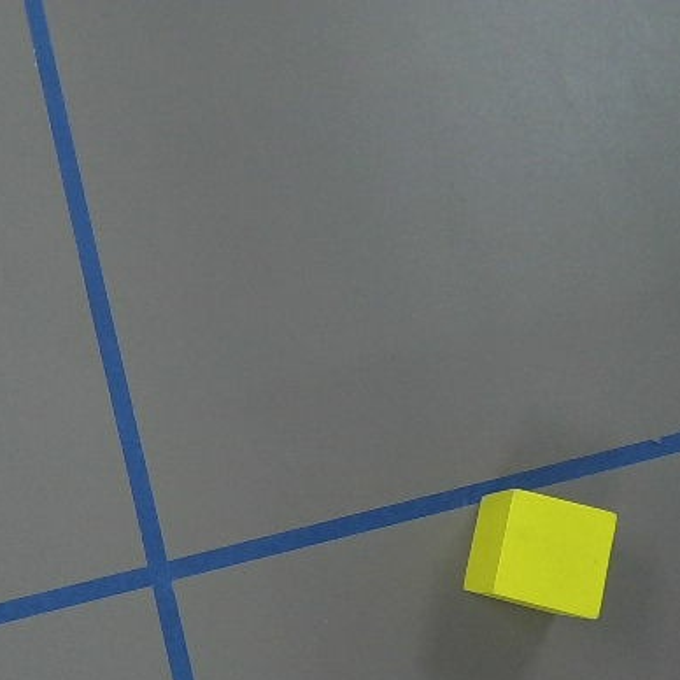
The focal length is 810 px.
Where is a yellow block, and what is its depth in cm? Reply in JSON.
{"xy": [542, 547], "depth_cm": 36.7}
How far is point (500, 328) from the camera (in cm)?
43.3
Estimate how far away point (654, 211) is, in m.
0.446
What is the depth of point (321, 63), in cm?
45.1
